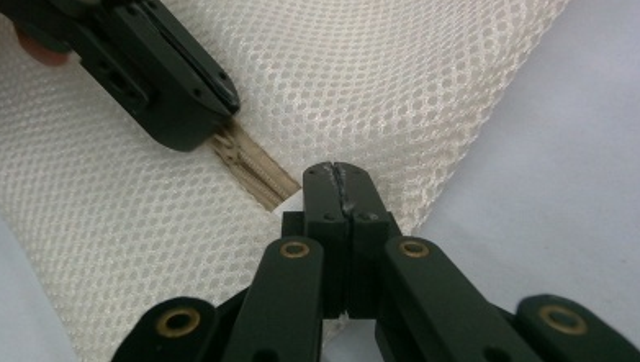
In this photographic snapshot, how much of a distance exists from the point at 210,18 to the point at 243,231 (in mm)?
88

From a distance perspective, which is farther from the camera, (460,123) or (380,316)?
(460,123)

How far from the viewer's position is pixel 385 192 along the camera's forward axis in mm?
94

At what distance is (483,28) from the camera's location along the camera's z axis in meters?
0.10

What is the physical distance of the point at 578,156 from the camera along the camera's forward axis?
11.3 centimetres

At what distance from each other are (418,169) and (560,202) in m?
0.05

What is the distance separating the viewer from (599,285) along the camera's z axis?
0.316 feet

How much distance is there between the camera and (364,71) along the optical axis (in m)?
0.11

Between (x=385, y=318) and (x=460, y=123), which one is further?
(x=460, y=123)

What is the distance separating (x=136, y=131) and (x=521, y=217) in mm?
131

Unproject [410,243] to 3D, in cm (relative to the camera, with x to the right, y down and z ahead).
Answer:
(1.7, 1.2, 6.9)

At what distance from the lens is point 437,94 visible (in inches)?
3.77

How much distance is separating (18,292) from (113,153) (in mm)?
59

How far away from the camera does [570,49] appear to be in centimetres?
13.1

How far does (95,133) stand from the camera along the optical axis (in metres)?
0.13

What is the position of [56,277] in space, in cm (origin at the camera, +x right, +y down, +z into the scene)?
(-7.6, 2.8, 10.0)

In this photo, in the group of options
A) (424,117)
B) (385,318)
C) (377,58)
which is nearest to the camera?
(385,318)

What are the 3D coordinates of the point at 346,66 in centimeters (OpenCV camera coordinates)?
(0.8, -3.7, 11.4)

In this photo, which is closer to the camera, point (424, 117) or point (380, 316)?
point (380, 316)

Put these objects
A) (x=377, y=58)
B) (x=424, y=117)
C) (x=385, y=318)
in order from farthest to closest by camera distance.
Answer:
(x=377, y=58)
(x=424, y=117)
(x=385, y=318)

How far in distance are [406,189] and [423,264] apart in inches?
1.31

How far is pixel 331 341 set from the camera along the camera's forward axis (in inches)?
3.85

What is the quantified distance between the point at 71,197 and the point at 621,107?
0.598 feet
